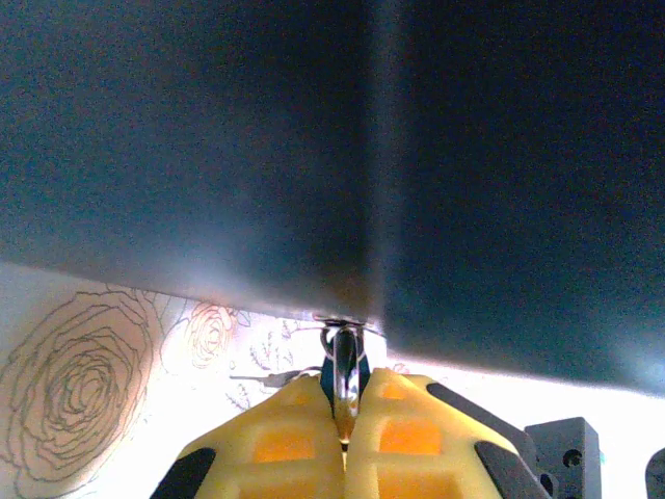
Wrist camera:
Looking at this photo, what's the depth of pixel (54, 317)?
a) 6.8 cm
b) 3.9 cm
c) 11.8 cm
a

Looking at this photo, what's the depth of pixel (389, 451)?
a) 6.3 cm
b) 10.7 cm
a

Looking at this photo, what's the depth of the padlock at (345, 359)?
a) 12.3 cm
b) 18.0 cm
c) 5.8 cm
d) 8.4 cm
d

